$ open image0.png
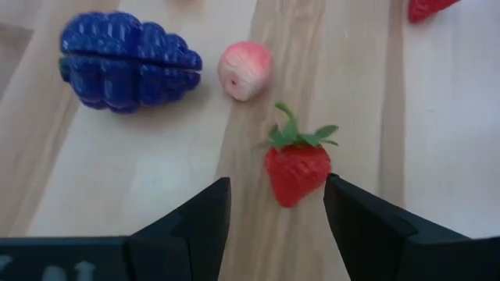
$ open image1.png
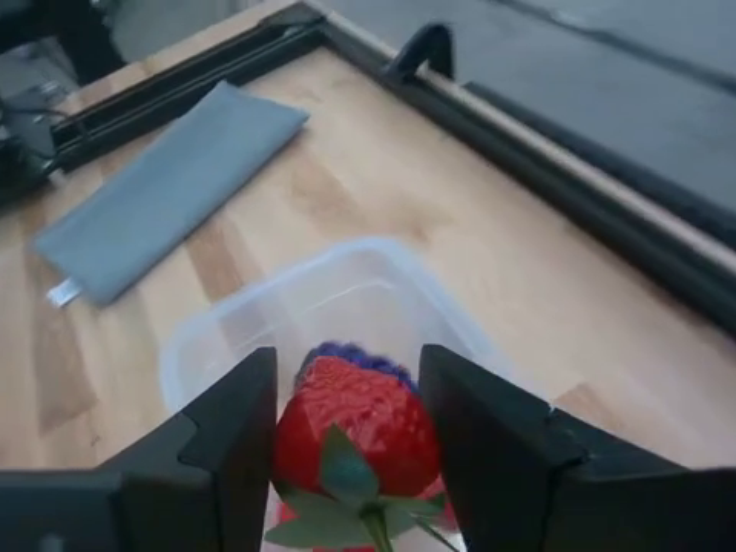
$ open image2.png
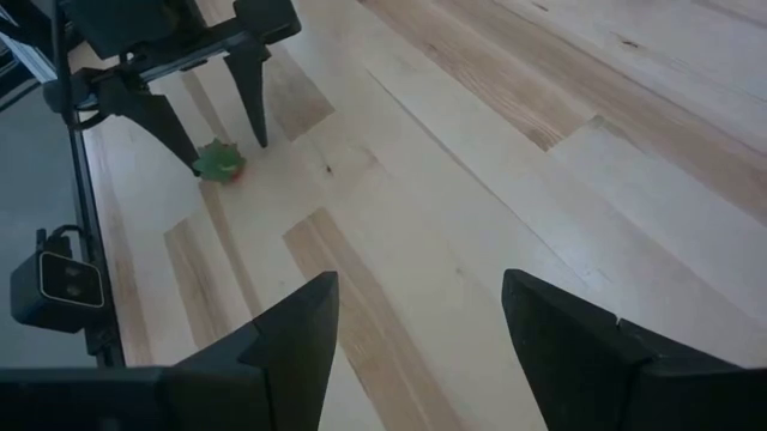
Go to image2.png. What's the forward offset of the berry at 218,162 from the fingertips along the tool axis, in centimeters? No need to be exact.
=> 22
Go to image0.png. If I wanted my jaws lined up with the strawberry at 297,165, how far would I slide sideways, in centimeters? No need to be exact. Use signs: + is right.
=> 1
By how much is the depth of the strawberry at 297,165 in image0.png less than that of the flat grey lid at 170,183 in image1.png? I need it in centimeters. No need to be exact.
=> 31
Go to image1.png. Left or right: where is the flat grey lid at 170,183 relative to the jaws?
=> left
